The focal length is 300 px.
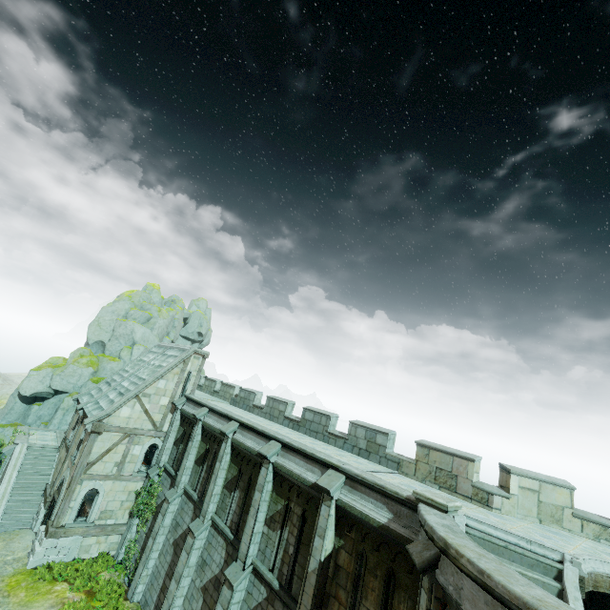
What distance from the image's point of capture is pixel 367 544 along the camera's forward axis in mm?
9219

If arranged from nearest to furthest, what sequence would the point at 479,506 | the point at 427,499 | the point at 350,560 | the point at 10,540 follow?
the point at 427,499
the point at 350,560
the point at 479,506
the point at 10,540

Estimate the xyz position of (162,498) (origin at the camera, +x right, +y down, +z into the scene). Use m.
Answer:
(-8.75, 11.85, 18.72)

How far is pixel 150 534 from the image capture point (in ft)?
58.5

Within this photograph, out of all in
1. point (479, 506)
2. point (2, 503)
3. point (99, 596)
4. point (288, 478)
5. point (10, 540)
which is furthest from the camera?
point (2, 503)

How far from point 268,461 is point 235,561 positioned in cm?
386

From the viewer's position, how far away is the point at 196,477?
56.2 ft

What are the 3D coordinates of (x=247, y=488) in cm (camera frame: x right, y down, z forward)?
(-263, 837, 1391)

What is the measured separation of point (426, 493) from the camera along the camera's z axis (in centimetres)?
843

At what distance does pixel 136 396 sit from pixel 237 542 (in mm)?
11734

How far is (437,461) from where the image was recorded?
1191cm

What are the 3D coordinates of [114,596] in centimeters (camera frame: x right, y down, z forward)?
(-950, 1454, 1523)

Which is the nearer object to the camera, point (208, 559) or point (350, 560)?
point (350, 560)

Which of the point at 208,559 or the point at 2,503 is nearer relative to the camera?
the point at 208,559

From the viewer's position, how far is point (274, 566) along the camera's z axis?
11469 millimetres

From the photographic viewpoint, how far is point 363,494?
9.77 m

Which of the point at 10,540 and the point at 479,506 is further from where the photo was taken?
the point at 10,540

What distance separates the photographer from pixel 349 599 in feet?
29.5

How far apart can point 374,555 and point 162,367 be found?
59.3ft

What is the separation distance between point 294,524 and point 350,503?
303 cm

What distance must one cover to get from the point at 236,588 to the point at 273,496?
3232 mm

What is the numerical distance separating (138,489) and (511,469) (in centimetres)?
2130

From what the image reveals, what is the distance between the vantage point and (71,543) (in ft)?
56.5
